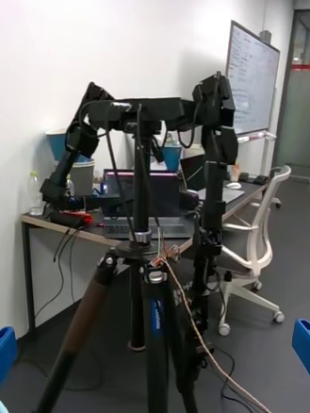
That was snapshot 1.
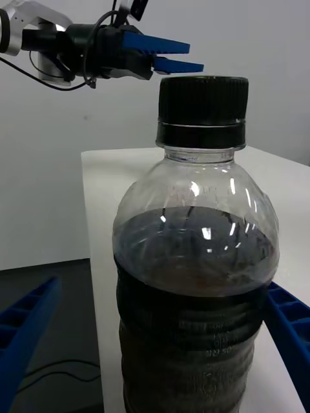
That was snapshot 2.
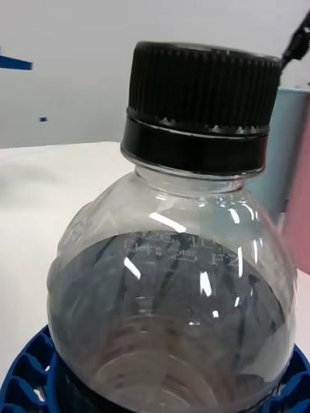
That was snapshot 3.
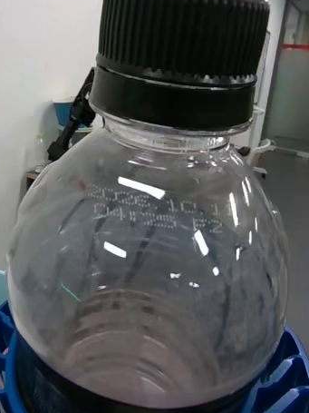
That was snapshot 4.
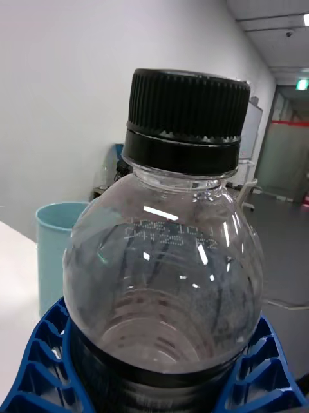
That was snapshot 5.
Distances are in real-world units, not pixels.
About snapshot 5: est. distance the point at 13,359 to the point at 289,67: 6.3 m
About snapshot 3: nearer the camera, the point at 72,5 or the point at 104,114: The point at 72,5
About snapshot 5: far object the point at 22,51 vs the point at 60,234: The point at 22,51
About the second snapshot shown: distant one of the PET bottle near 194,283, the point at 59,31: The point at 59,31
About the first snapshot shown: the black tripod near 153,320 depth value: 0.7 m
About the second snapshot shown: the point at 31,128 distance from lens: 1.2 m
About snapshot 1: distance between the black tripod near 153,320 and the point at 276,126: 6.1 m
